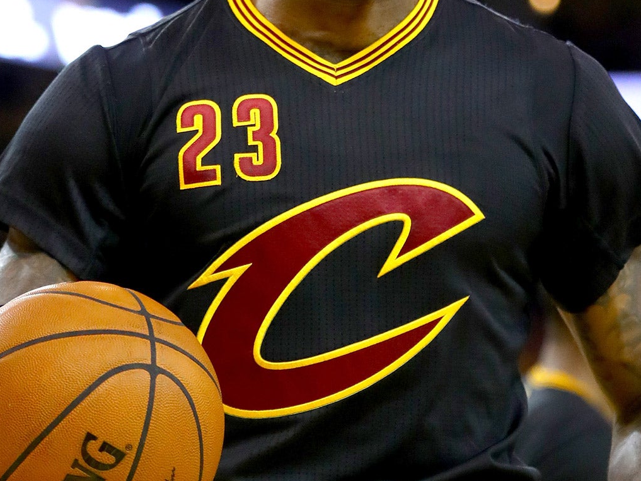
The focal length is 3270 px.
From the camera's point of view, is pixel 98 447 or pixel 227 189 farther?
pixel 227 189

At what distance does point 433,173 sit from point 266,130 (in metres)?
0.25

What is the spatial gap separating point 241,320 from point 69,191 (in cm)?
32

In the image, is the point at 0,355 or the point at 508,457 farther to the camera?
the point at 508,457

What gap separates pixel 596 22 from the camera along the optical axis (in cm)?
3290

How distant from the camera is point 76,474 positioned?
389 centimetres

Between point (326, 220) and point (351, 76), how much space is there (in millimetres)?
340

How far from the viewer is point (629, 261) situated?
16.4 feet

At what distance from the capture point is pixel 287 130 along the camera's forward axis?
15.6ft

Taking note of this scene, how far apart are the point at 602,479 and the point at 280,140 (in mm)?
3216

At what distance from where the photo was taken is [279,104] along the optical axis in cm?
479

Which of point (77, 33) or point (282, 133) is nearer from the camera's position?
point (282, 133)

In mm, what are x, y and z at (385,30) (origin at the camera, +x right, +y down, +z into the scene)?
(101, -325, 5059)

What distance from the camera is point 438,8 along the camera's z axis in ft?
16.9

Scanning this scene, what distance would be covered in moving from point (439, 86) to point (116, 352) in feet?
3.27

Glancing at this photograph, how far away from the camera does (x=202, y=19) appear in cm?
505

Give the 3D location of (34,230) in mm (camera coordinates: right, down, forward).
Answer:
(-406, -14, 4653)

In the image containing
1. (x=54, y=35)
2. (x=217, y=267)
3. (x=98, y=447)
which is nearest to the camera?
(x=98, y=447)

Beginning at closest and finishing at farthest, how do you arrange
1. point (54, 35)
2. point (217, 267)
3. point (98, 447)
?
point (98, 447), point (217, 267), point (54, 35)

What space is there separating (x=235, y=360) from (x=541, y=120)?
64 cm

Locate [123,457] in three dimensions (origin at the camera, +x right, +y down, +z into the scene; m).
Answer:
(-0.24, 0.26, 3.95)

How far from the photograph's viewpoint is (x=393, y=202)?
4645mm

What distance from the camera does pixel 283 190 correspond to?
465 centimetres
